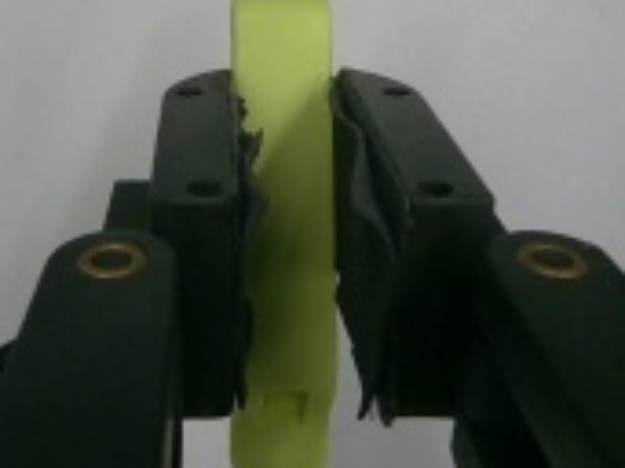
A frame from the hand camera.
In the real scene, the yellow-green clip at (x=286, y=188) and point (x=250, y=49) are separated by 0.7 inches, point to point.
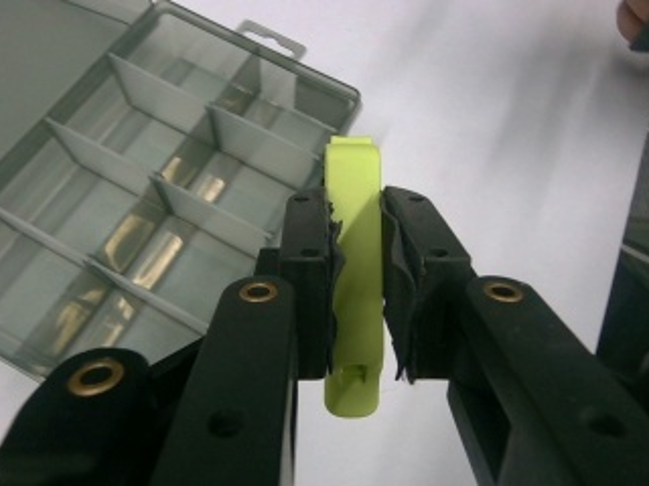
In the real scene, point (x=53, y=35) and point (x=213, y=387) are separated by 12.3 inches, point to point.
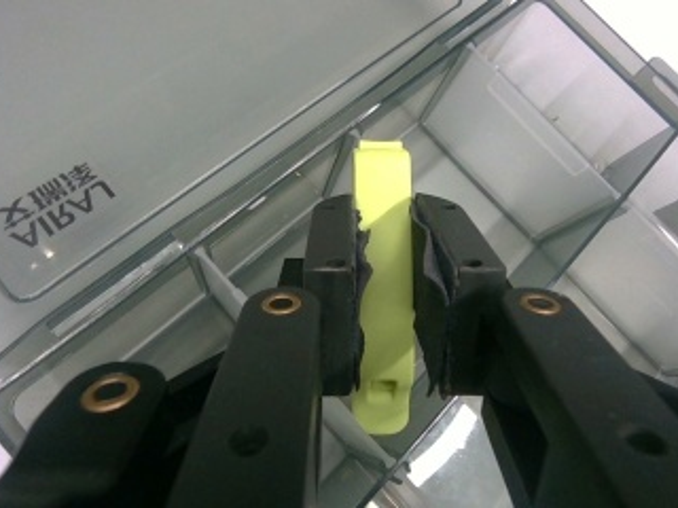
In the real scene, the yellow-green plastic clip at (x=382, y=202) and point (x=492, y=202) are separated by 3.4 inches, point to point.
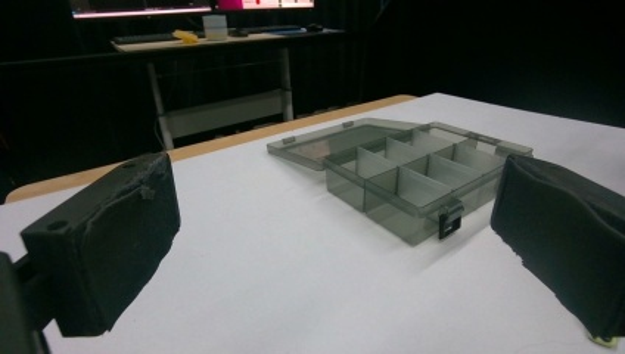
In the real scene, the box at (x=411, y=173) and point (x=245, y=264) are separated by 7.0 inches, point to point.
